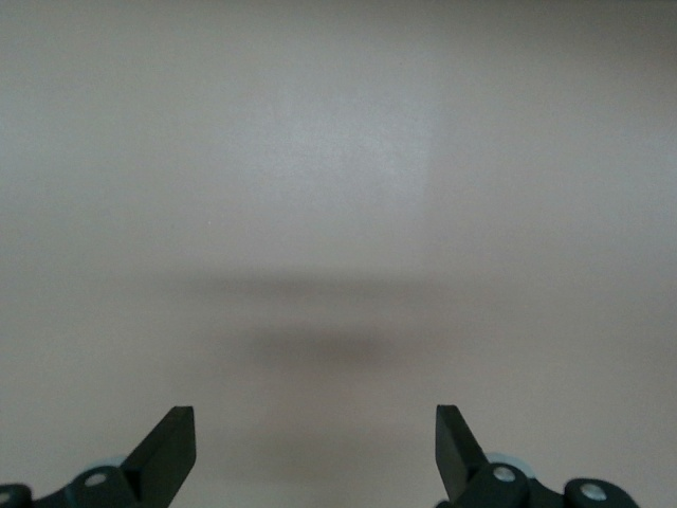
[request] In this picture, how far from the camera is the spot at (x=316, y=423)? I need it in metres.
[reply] About 0.557 m.
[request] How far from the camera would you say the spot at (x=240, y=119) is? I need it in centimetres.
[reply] About 50.3 cm.
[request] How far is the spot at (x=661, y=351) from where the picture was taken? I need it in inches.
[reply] About 21.9 in.
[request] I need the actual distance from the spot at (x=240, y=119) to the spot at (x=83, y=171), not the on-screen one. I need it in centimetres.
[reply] About 20.8 cm.
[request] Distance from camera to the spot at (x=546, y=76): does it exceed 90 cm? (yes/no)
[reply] No.
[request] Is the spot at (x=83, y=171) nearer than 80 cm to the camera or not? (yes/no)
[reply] Yes.
